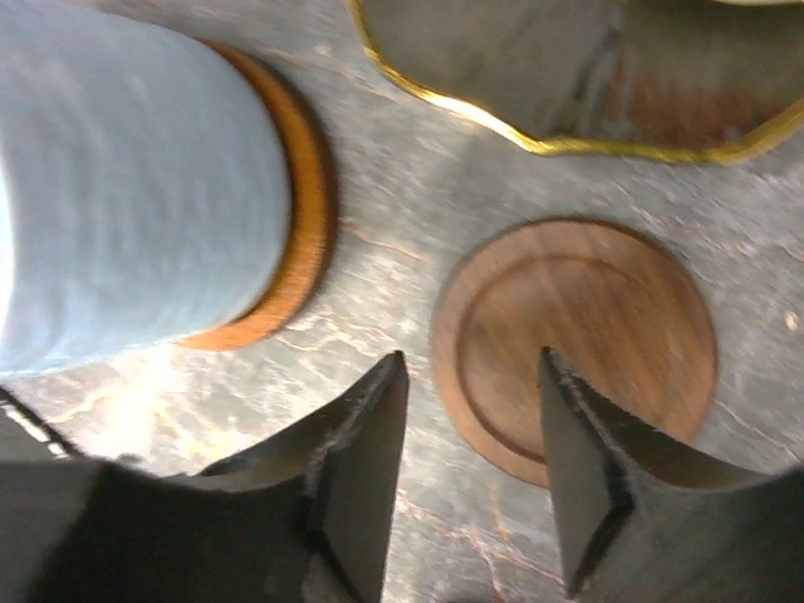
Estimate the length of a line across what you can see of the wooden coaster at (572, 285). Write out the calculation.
Real size ≈ 8.9 cm
Edge pixels: (437, 387), (702, 301)
Apparent size = √((702 - 437)² + (387 - 301)²) = 279 px
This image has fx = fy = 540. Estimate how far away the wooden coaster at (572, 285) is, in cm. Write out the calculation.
Depth = focal length · real size / apparent size = 540 · 8.9 / 279 = 17.2 cm
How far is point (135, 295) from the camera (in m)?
0.127
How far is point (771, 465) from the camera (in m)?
0.166
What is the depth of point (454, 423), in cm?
18.7
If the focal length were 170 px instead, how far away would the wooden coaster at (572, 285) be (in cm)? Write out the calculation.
Depth = focal length · real size / apparent size = 170 · 8.9 / 279 = 5.4 cm
